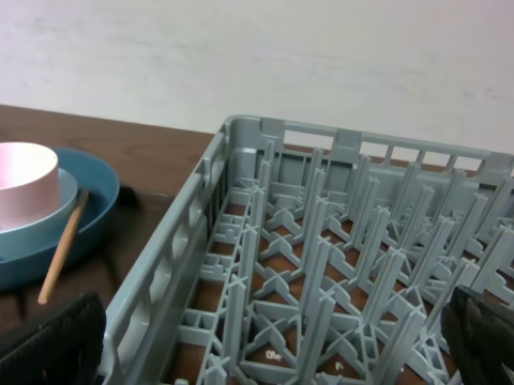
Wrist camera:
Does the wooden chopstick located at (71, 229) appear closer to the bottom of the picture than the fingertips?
no
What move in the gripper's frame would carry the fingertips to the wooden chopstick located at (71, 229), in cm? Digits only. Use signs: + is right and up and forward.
[-15.8, -7.1, 16.4]
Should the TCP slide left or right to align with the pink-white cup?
left
